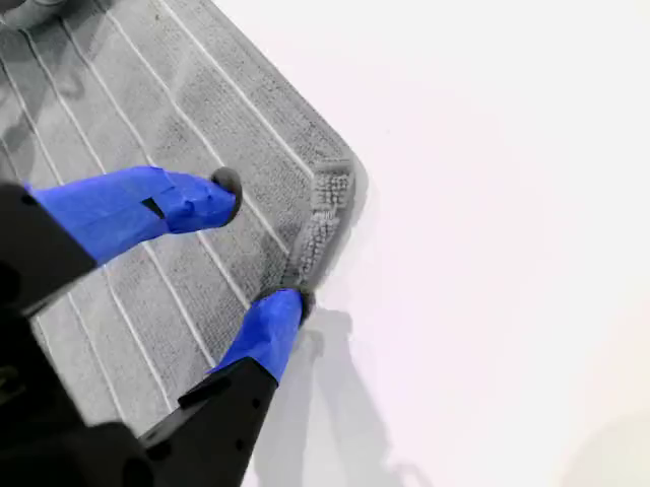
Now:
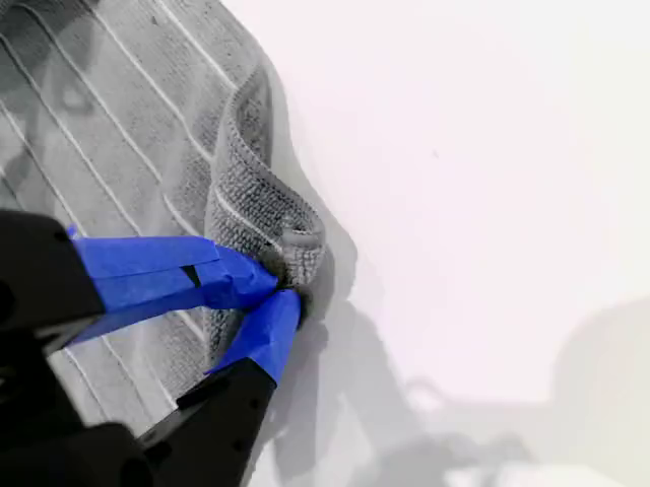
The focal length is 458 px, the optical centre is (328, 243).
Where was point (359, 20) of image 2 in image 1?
[337, 21]
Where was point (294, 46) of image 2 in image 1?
[281, 40]
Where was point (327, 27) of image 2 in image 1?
[311, 26]
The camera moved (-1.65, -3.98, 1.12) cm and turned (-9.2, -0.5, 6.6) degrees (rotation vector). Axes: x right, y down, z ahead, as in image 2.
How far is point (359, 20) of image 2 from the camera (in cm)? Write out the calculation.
In image 1: (337, 21)
Lens distortion: small
Corrected for the turn = (337, 21) rotated by (9.2, 0.5, -6.6) degrees = (309, -78)
Parallax in y = -78 - 20 = -98 px
Pixels from centre = -78 - 243 = -321 px
Depth = (focal length * move down - pixels from centre * move ahead) / parallax = (458 * (-3.98) - (-321) * 1.12) / (-98) = (-1822.84 - (-359.52)) / (-98) = -1463.32 / (-98) = 14.9 cm
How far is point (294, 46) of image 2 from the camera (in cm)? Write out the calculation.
In image 1: (281, 40)
Lens distortion: small
Corrected for the turn = (281, 40) rotated by (9.2, 0.5, -6.6) degrees = (251, -48)
Parallax in y = -48 - 46 = -94 px
Pixels from centre = -48 - 243 = -291 px
Depth = (focal length * move down - pixels from centre * move ahead) / parallax = (458 * (-3.98) - (-291) * 1.12) / (-94) = (-1822.84 - (-325.92)) / (-94) = -1496.92 / (-94) = 15.9 cm
